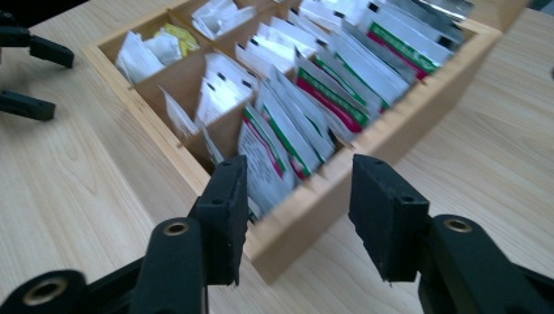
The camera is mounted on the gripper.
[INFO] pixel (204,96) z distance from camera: 22 centimeters
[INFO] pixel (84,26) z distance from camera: 39 centimeters
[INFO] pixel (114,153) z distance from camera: 26 centimeters
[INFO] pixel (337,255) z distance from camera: 20 centimeters
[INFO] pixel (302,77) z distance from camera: 18 centimeters
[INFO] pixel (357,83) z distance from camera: 17 centimeters
